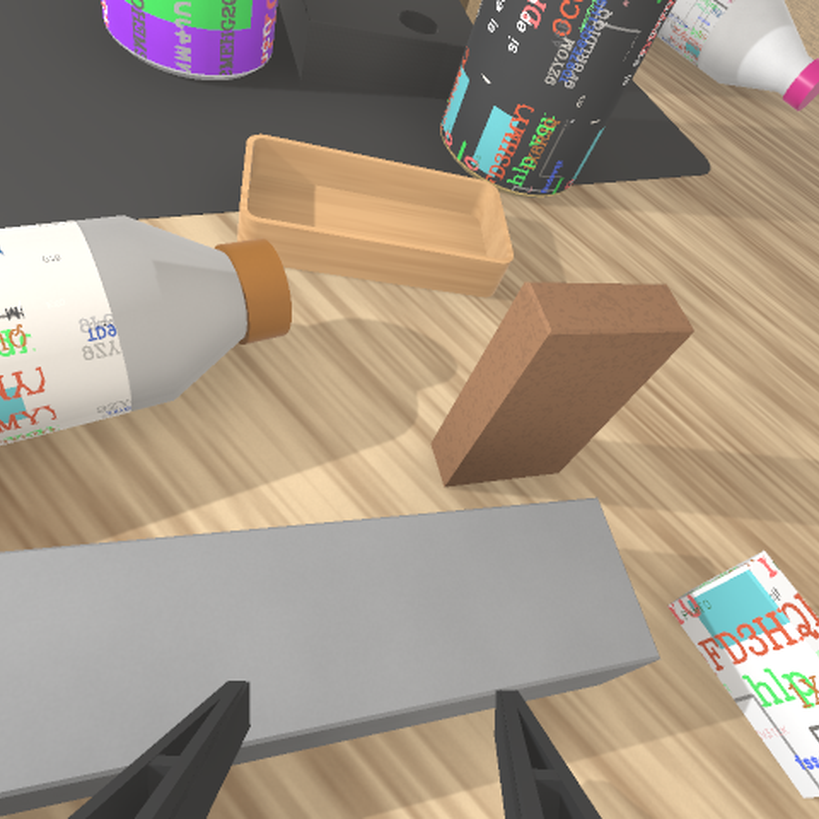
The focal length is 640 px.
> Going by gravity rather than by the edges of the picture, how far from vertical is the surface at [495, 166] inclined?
0°
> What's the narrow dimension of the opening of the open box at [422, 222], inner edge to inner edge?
4.6 cm
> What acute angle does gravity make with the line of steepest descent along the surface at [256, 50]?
1°
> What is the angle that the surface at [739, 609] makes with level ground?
90°
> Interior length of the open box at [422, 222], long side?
9.9 cm
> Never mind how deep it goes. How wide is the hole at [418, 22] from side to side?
2.1 cm
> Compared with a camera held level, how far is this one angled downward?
52°
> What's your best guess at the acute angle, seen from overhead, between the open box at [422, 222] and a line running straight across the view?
4°
